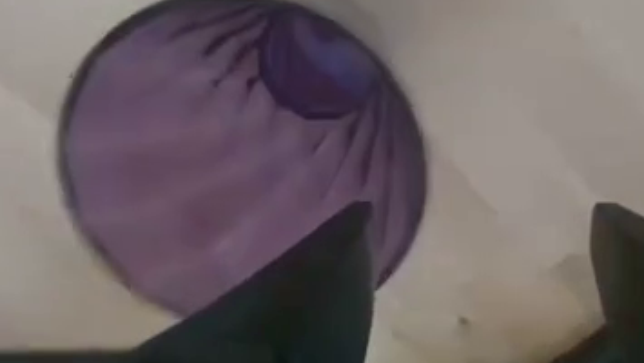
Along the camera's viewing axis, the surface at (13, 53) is 0.31 m out.
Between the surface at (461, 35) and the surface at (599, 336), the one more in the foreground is the surface at (461, 35).
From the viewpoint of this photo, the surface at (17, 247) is 0.36 m away.
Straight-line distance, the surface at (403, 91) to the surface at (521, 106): 0.06 m.
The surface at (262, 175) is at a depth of 0.30 m.
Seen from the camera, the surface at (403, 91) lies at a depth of 0.29 m.
